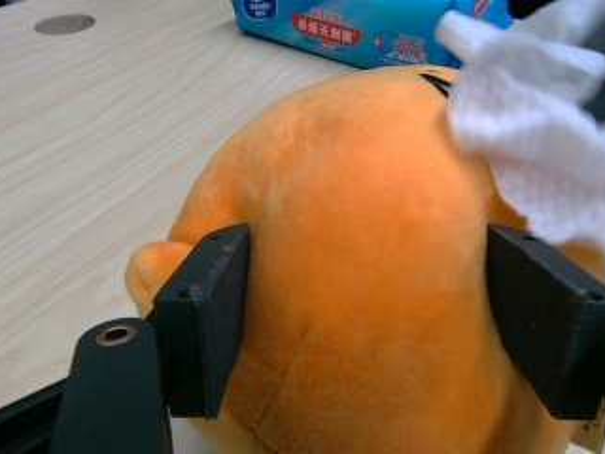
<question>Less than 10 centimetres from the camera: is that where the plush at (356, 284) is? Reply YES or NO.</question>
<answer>YES</answer>
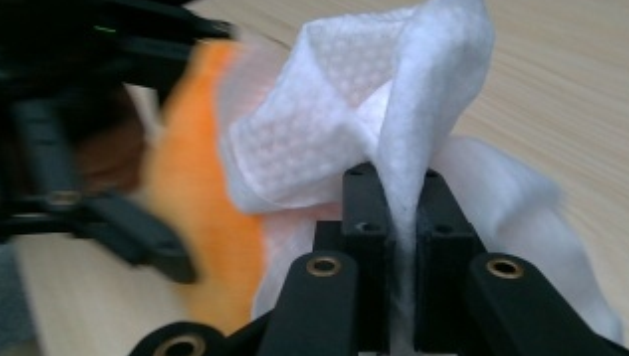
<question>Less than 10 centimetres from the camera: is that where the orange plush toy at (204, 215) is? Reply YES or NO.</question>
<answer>NO</answer>
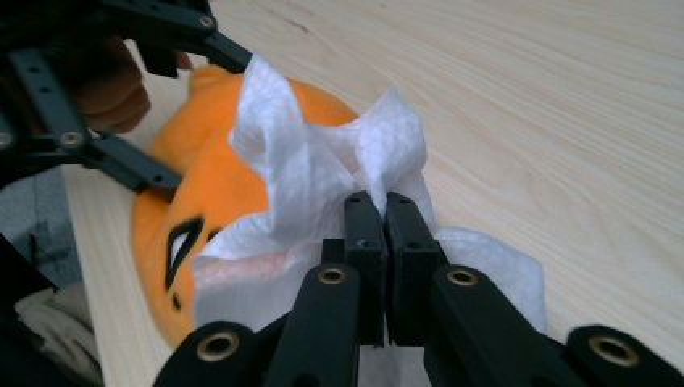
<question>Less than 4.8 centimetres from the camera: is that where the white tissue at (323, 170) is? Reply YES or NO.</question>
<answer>NO</answer>
